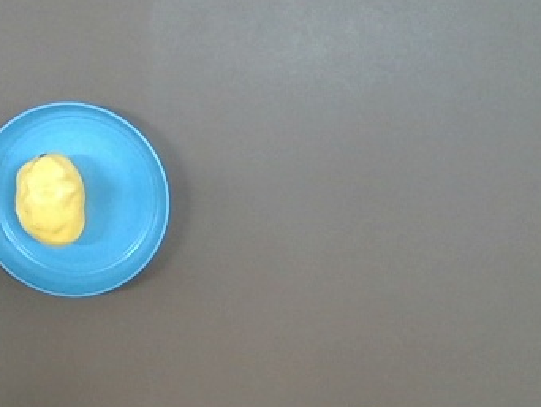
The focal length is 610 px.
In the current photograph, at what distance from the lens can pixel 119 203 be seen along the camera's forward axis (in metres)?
0.61

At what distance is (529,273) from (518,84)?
199mm

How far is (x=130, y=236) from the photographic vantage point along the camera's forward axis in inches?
24.36

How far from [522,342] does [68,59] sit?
56.7 centimetres

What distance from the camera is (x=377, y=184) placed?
25.47 inches

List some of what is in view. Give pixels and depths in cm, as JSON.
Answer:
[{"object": "potato", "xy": [49, 200], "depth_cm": 55.8}, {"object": "plate", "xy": [133, 200], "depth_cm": 61.4}]

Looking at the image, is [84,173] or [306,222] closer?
[84,173]

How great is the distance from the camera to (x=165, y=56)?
60.1cm

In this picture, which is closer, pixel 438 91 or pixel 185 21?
pixel 185 21

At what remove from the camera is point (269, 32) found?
0.61 metres

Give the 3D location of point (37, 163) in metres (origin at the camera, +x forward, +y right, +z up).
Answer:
(0.562, -0.222, 0.038)

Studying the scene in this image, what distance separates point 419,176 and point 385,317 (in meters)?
0.15

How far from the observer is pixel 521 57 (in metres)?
0.64

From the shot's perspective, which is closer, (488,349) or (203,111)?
(203,111)

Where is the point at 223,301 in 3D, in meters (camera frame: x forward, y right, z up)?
(0.652, -0.051, -0.105)

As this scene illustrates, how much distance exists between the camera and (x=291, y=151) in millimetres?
632

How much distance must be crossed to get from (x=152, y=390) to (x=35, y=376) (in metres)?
0.13

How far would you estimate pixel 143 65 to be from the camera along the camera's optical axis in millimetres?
601
